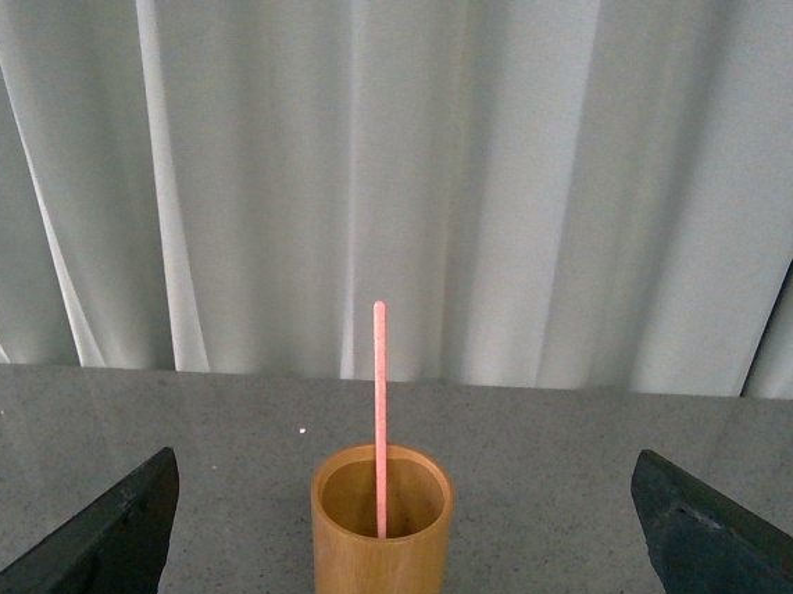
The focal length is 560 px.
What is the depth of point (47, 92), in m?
0.500
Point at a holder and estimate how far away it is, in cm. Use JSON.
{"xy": [379, 584], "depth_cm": 29.9}
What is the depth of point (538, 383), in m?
0.632
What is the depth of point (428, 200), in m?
0.537
